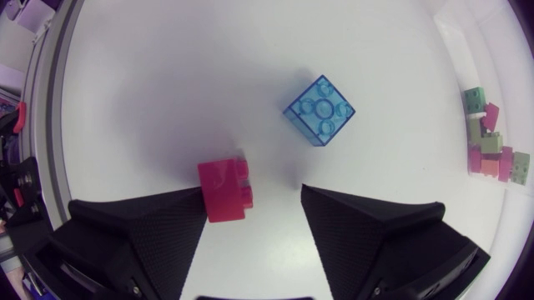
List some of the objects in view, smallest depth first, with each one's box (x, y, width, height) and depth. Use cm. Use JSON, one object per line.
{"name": "pink toy brick", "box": [198, 158, 55, 64], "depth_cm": 9.2}
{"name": "translucent blue toy brick", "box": [284, 75, 71, 72], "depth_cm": 10.5}

